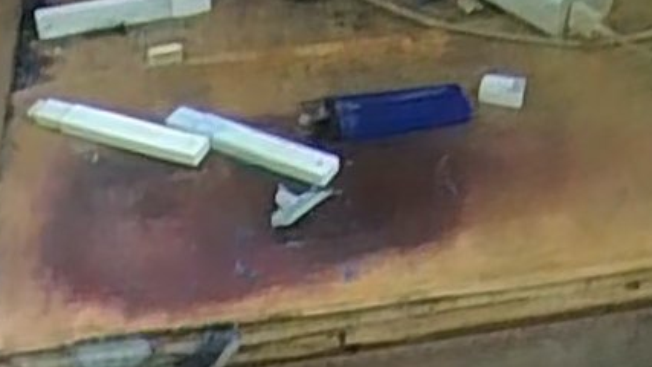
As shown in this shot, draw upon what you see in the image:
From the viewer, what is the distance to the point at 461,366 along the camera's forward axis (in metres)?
0.474

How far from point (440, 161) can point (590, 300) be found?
0.092m

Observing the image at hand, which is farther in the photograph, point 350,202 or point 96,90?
point 96,90

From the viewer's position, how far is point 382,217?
46.9 centimetres

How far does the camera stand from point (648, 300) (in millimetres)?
455

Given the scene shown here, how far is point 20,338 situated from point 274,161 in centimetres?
13.2

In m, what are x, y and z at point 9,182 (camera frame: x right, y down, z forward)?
(-0.136, 0.000, 0.481)

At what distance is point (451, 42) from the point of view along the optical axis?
0.577 metres

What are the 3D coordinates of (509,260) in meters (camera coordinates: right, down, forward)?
(0.076, 0.032, 0.447)

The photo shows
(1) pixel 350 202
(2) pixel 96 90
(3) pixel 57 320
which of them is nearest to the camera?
(3) pixel 57 320

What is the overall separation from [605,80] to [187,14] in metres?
0.223

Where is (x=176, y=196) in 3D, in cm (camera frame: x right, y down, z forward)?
(-6.4, 0.6, 47.6)

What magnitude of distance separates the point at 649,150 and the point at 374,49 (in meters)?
0.153

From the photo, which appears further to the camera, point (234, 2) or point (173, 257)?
point (234, 2)

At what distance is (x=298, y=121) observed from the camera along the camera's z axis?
507 mm

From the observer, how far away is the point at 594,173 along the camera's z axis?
0.487m

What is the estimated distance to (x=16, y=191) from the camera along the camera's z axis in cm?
47.7

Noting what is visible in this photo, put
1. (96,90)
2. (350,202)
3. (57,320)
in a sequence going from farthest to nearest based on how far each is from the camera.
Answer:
1. (96,90)
2. (350,202)
3. (57,320)

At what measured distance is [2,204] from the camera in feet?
1.555

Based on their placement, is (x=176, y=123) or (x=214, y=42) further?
(x=214, y=42)

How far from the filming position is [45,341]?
1.370 ft

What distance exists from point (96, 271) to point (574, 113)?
0.237 meters

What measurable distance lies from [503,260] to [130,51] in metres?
0.228
